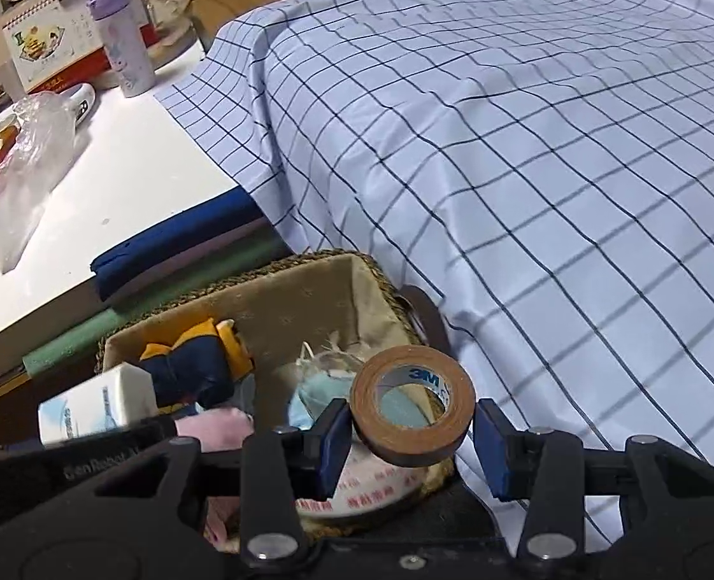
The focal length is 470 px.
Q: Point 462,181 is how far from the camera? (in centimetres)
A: The camera is 29.1 centimetres from point 462,181.
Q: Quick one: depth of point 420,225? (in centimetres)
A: Its depth is about 29.5 centimetres.
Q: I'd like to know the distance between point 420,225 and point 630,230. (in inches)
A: Looks like 5.1 inches.
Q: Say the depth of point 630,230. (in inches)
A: The camera is 9.7 inches from point 630,230.
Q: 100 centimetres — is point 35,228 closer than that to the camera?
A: Yes.
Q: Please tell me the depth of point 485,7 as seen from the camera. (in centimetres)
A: Around 52.1 centimetres.
